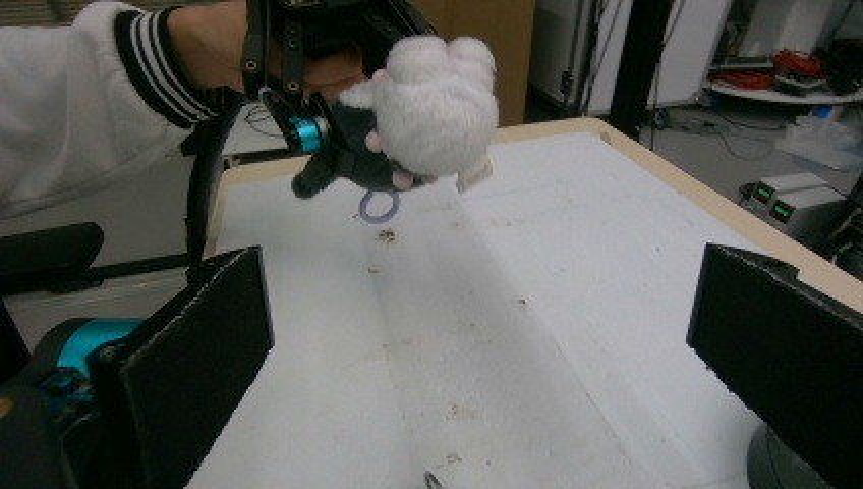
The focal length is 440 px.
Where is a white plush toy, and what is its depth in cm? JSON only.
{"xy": [430, 98], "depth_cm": 16.5}
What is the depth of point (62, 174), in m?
0.299
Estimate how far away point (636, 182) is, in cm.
52.5
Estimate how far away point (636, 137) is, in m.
1.411
